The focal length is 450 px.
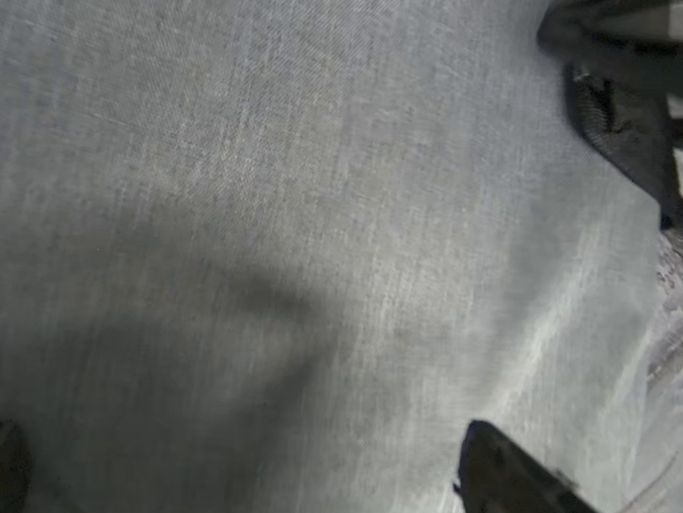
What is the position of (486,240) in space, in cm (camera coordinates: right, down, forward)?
(4.4, -0.6, 15.6)

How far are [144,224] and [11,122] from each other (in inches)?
1.45

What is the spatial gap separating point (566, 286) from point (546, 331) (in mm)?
17

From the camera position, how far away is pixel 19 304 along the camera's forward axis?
0.095m

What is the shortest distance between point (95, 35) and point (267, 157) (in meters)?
0.050

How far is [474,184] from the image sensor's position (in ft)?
0.495

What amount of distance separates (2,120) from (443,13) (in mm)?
125

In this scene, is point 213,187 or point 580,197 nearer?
point 213,187

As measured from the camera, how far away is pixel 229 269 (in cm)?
11.6

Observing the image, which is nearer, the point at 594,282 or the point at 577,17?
the point at 577,17

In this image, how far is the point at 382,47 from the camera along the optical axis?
12.8 centimetres

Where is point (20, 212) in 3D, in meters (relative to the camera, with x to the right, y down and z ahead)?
(-0.074, -0.009, 0.091)

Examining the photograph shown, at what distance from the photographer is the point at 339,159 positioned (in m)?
0.124

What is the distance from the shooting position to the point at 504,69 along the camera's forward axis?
15.4 cm

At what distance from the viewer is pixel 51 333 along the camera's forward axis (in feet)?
0.331

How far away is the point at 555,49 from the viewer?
156 millimetres

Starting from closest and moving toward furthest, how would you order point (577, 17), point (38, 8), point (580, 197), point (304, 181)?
point (38, 8)
point (304, 181)
point (577, 17)
point (580, 197)

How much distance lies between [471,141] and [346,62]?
0.049 m

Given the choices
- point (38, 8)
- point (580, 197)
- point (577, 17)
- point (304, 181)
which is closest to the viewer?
point (38, 8)

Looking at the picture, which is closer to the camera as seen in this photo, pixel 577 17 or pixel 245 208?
pixel 245 208

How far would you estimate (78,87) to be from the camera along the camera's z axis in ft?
0.299

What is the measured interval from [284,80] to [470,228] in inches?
2.90

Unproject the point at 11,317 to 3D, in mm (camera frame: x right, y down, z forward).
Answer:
(-79, 14, 95)
